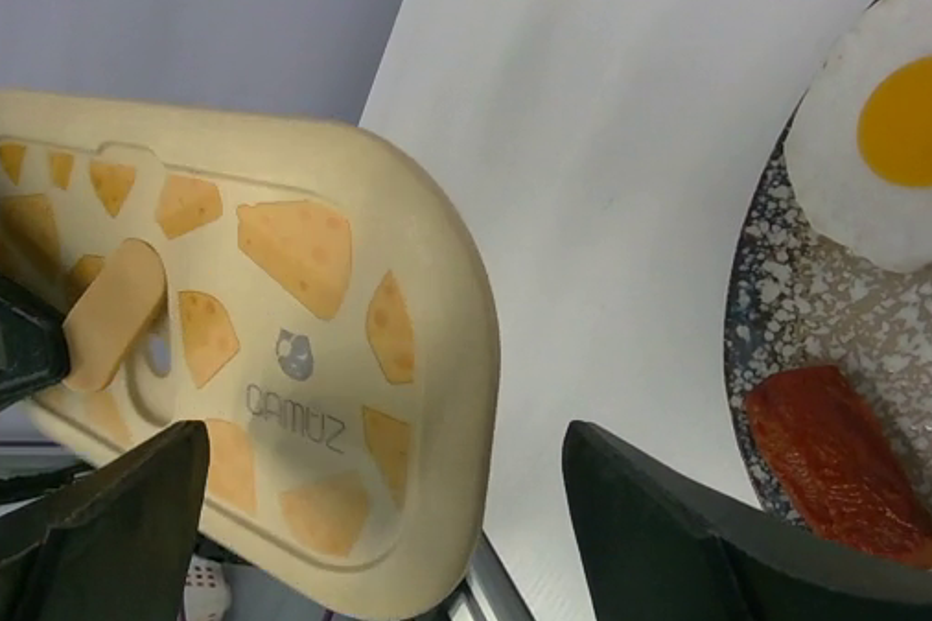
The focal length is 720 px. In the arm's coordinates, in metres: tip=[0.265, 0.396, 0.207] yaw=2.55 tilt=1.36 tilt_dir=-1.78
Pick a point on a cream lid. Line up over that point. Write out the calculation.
Cream lid: pixel (293, 316)
Spot straight below the gripper: (383, 435)
Gap right in the image ≈ 0.006 m, ignoring height (the point only appears left of the landing spot because of the viewpoint)
Gap up in the image ≈ 0.021 m
Image right, in the arm's axes = (cos(yaw), sin(yaw)) = (cos(2.55), sin(2.55)) = (-0.830, 0.558)
Image up, in the arm's axes = (-sin(yaw), cos(yaw)) = (-0.558, -0.830)
Move = gap right × image right + gap up × image up = 0.006 × (-0.830, 0.558) + 0.021 × (-0.558, -0.830) = (-0.017, -0.014) m
New position = tip + move = (0.265, 0.396) + (-0.017, -0.014) = (0.248, 0.382) m
Distance to move = √((-0.017)² + (-0.014)²) = 0.022 m
Lined up before moving (within 0.02 m)? 0.022 ≥ 0.02, so no
